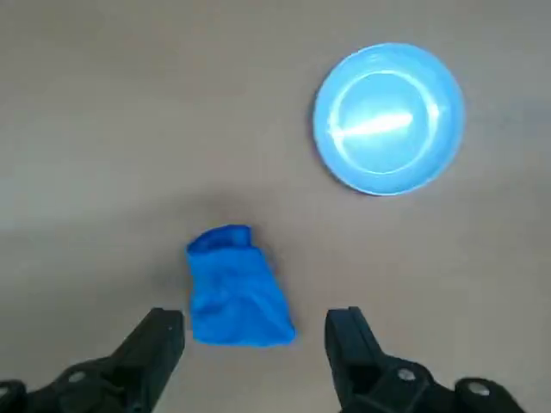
the cloth z-depth: 0.454 m
the plate depth estimate: 0.457 m
real length of the cloth: 0.170 m
the cloth width: 0.118 m
point-to-point distance the plate seen at (387, 117)–the cloth seen at (236, 292): 0.317 m
